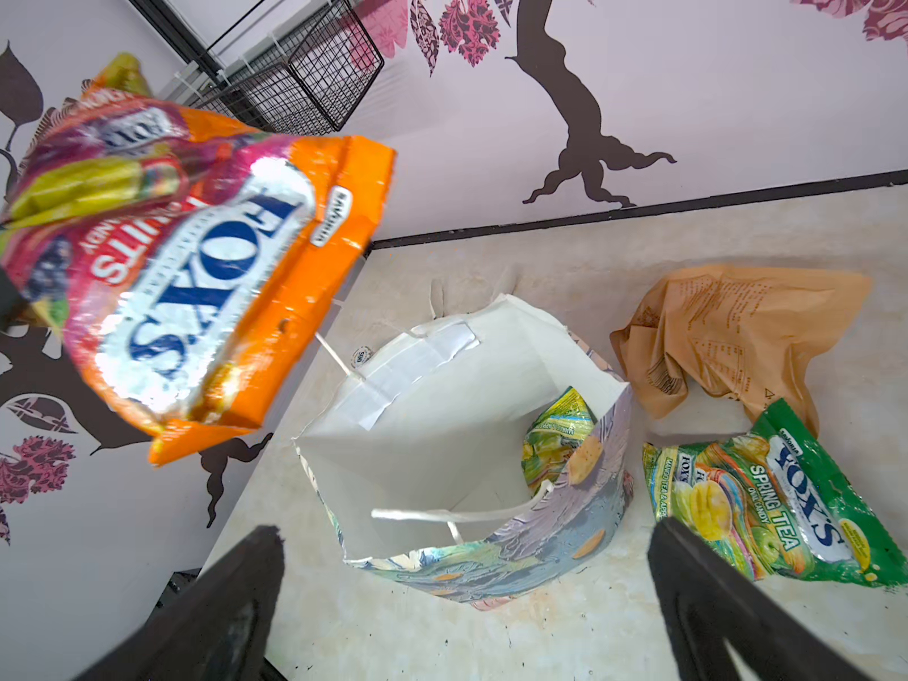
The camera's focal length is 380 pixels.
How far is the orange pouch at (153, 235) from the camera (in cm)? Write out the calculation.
Actual size ≈ 12.7 cm
Endpoints: (27, 160), (314, 331)
Size in pixels = sqrt((314 - 27)^2 + (331 - 160)^2) = 334 px
Depth = focal length * actual size / size in pixels = 380 * 12.7 / 334 = 14.4 cm
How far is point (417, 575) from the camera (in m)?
0.216
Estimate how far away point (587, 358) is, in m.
0.258
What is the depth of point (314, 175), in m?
0.142
